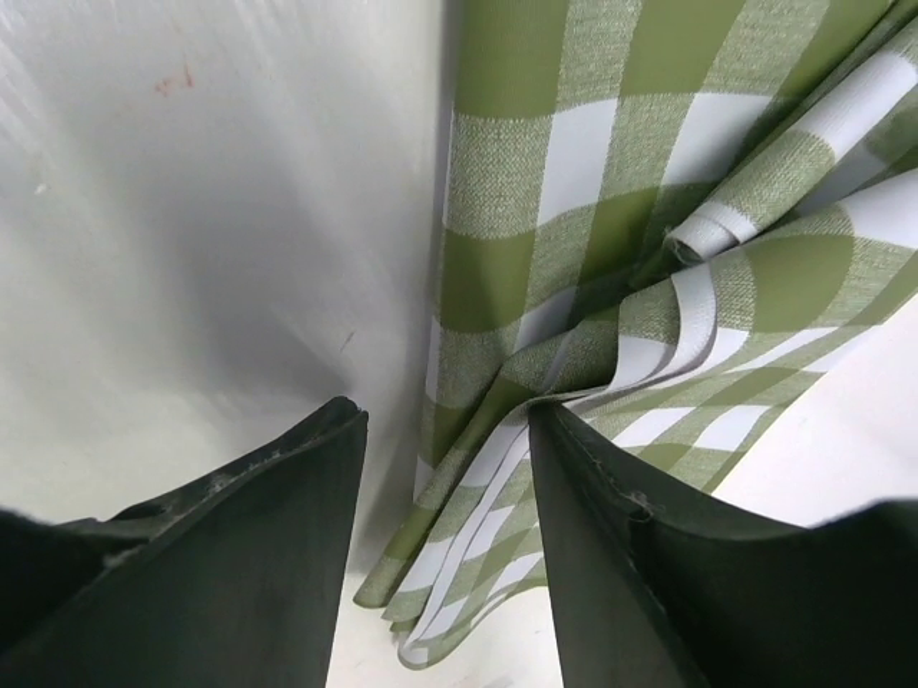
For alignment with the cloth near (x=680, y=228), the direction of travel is right.
